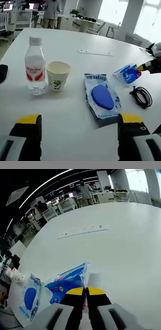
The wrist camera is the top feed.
### Compute the depth of point (x=64, y=20) in camera coordinates.
A) 1388 mm
B) 697 mm
C) 2764 mm
C)

### I want to know how far the paper cup at (x=58, y=75) is from the camera.
A) 798 mm
B) 384 mm
C) 267 mm
D) 554 mm
C)

### What is the distance between the paper cup at (x=58, y=75) and the smaller blue packet at (x=127, y=73), measured point to point?
A) 349 mm
B) 658 mm
C) 98 mm
D) 185 mm
A)

